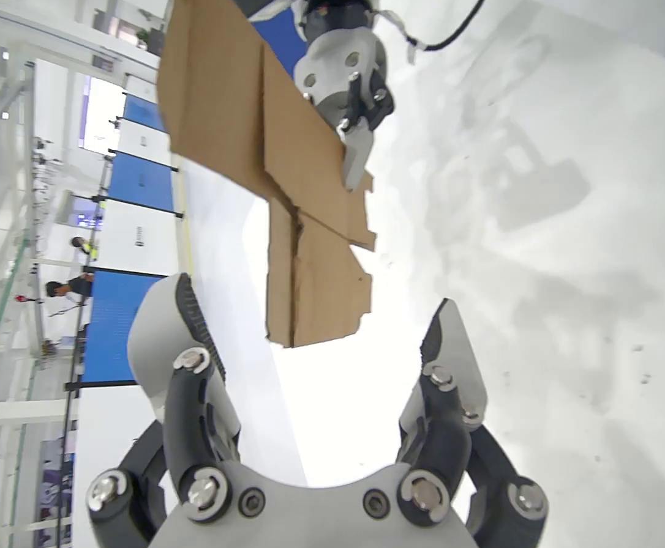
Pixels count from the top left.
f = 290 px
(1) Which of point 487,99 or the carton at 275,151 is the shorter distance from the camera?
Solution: the carton at 275,151
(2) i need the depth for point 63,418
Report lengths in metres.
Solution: 2.101 metres
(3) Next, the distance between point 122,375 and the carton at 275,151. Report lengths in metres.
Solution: 3.072 metres
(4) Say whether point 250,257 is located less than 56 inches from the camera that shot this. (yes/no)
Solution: yes
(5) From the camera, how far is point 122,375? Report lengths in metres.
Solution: 2.402 metres
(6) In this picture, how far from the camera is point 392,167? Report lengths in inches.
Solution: 15.7 inches
